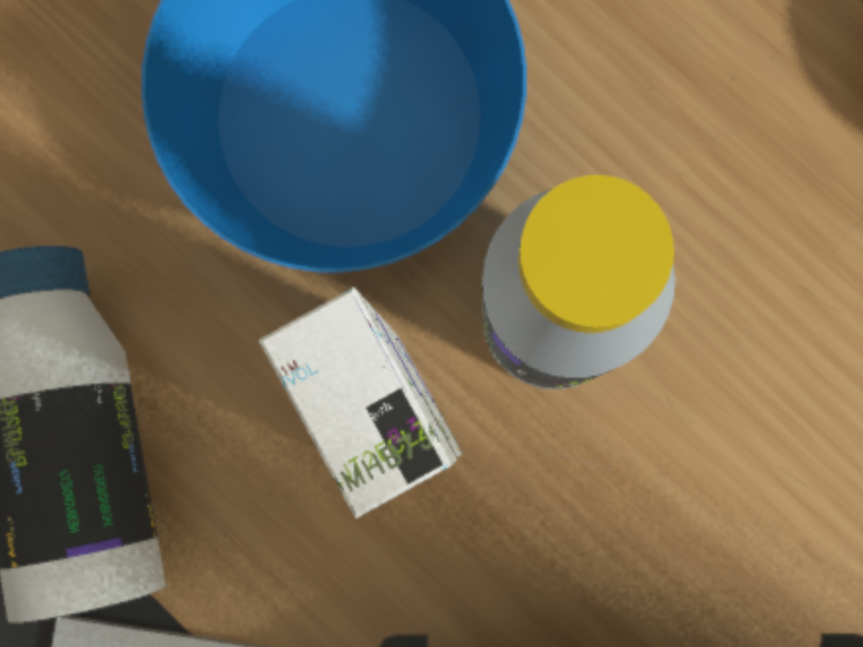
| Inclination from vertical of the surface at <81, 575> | 70 deg |
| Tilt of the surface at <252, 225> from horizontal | 67 deg |
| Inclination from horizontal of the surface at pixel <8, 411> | 12 deg |
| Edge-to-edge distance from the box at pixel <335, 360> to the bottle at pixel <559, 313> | 23 mm |
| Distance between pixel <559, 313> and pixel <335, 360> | 47 mm |
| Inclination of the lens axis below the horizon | 83 deg |
